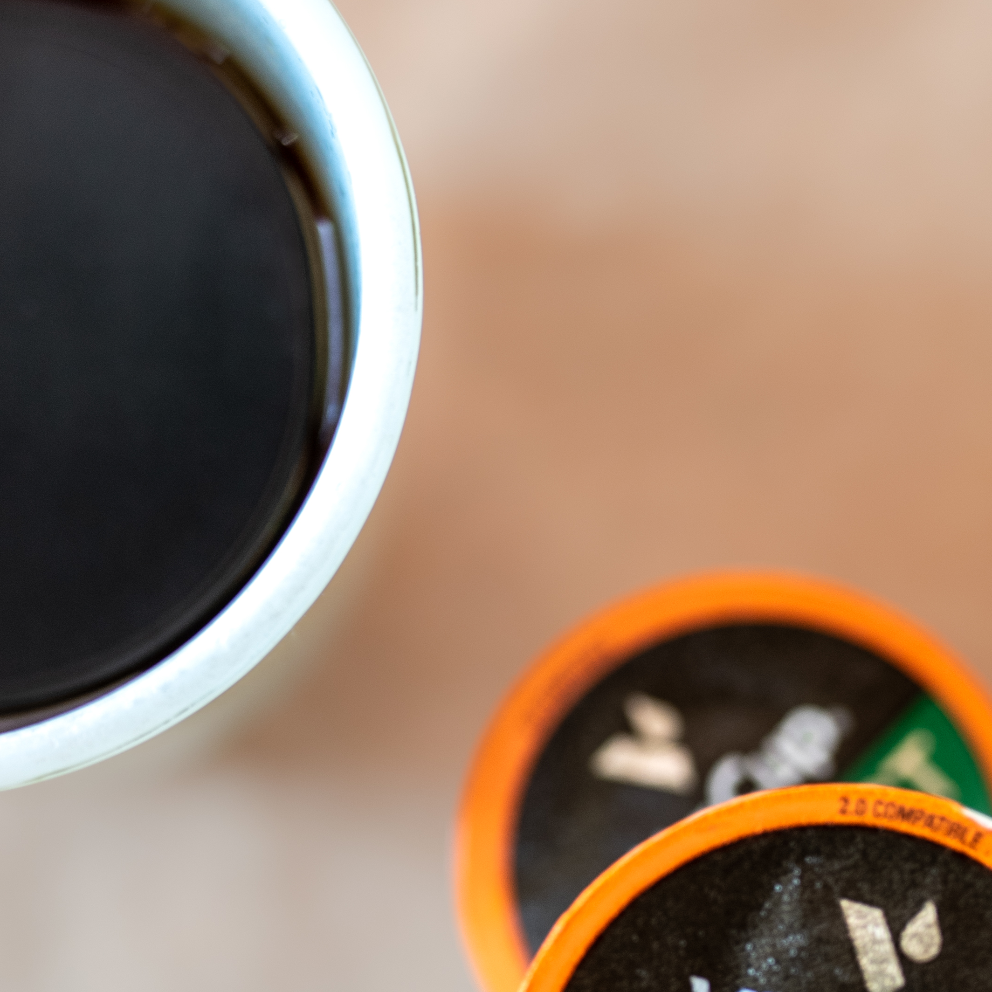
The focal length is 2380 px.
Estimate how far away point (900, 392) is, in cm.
23.9
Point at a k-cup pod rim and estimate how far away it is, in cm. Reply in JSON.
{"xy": [636, 635], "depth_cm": 22.3}
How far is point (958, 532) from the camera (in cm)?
23.9
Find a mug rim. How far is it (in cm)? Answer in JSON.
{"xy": [284, 557], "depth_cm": 15.6}
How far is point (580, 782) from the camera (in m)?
0.22
